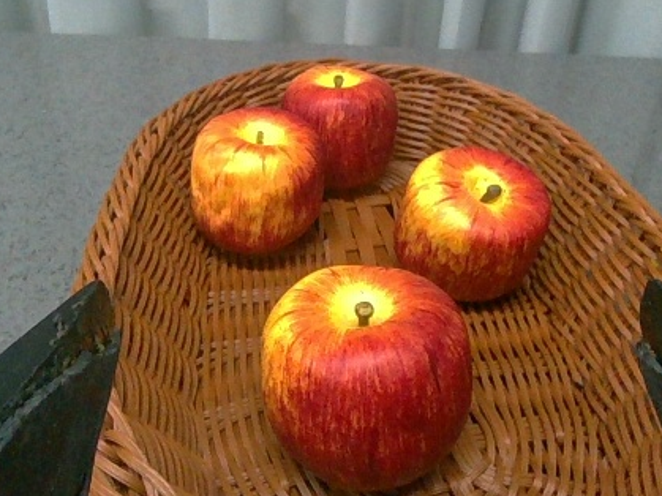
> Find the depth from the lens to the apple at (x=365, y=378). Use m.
0.190 meters
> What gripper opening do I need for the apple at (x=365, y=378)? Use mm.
68 millimeters
